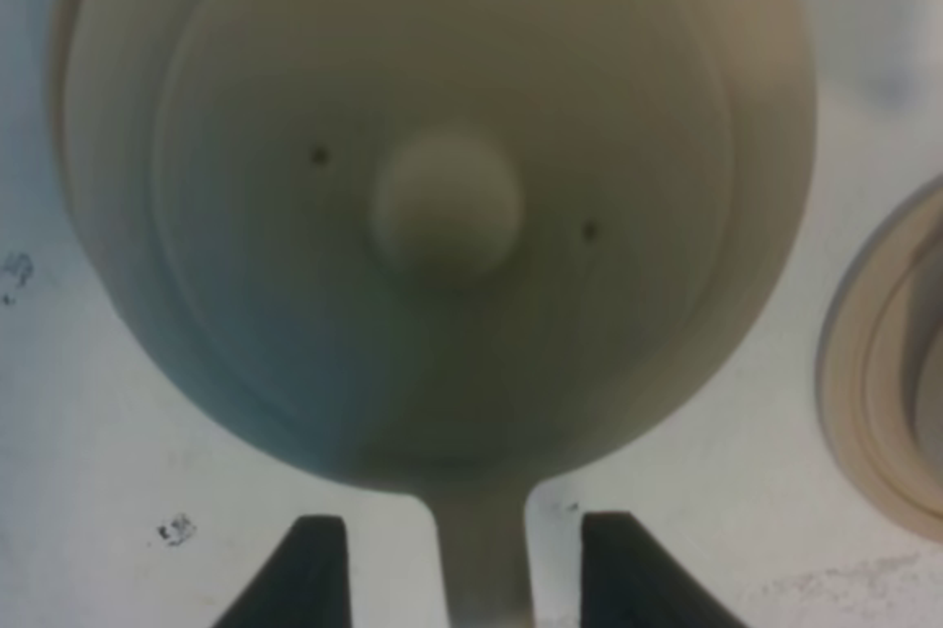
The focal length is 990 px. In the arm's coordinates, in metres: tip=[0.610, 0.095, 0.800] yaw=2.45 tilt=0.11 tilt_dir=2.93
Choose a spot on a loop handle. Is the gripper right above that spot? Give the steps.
Loop handle: at (483, 594)
Where the gripper would land: (457, 539)
Error right in the picture ≈ 0.002 m
Error up in the picture ≈ -0.004 m
Picture right, in the arm's axes = (cos(yaw), sin(yaw)) = (cos(2.45), sin(2.45)) = (-0.770, 0.638)
Picture up, in the arm's axes = (-sin(yaw), cos(yaw)) = (-0.638, -0.770)
Move = error right × picture right + error up × picture up = 0.002 × (-0.770, 0.638) + (-0.004) × (-0.638, -0.770) = (0.001, 0.004) m
Goal = tip + move = (0.610, 0.095) + (0.001, 0.004) = (0.611, 0.099) m
Length of the move = √(0.001² + 0.004²) = 0.004 m
Lined up (within 0.02 m)? 0.004 < 0.02, so yes
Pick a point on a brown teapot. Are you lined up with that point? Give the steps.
Brown teapot: at (446, 211)
Where the gripper would land: (457, 539)
Error right in the picture ≈ -0.003 m
Error up in the picture ≈ 0.046 m
Picture right, in the arm's axes = (cos(yaw), sin(yaw)) = (cos(2.45), sin(2.45)) = (-0.770, 0.638)
Picture up, in the arm's axes = (-sin(yaw), cos(yaw)) = (-0.638, -0.770)
Move = error right × picture right + error up × picture up = -0.003 × (-0.770, 0.638) + 0.046 × (-0.638, -0.770) = (-0.027, -0.037) m
Goal = tip + move = (0.610, 0.095) + (-0.027, -0.037) = (0.583, 0.058) m
Length of the move = √((-0.027)² + (-0.037)²) = 0.046 m
Lined up (within 0.02 m)? 0.046 ≥ 0.02, so no
